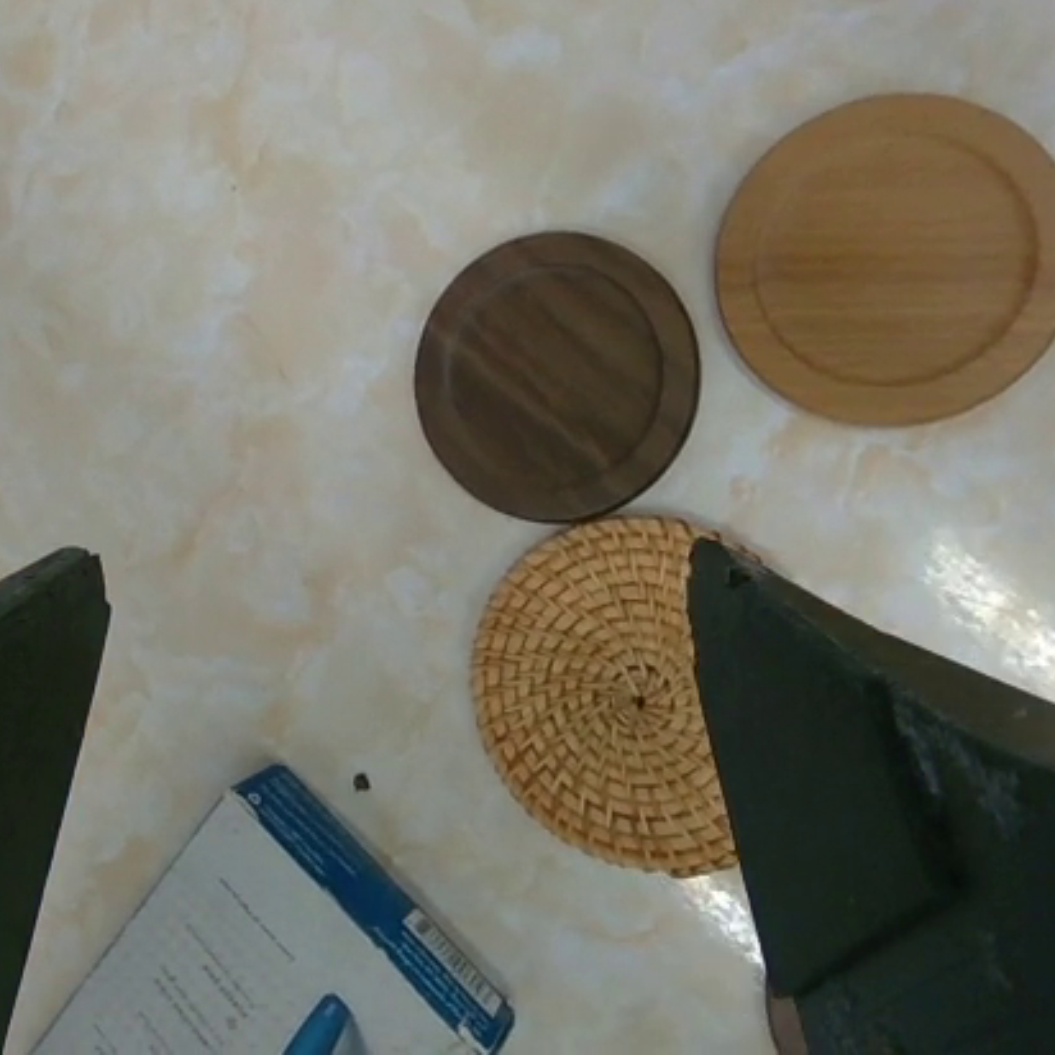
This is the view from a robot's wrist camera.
Operator: To move the dark brown wooden coaster at 556,375 onto the spot where the light wooden coaster at 897,257 is, which way and how far in camera left/right, up/down and forward/back?
(a) 8.7cm to the right; 3.0cm down; 3.9cm back (b) 8.7cm to the left; 3.0cm up; 3.9cm back (c) 8.7cm to the left; 3.0cm down; 3.9cm back (d) 8.7cm to the right; 3.0cm up; 3.9cm back
Robot: (d)
Operator: Imagine someone sliding the woven tan round coaster at 615,692 over to the light wooden coaster at 897,257. Right or left, in the image?
(a) left (b) right
Robot: (b)
Operator: Assuming the dark brown wooden coaster at 556,375 stays put, should the woven tan round coaster at 615,692 be carried down or up in the picture to reach it?
(a) down (b) up
Robot: (b)
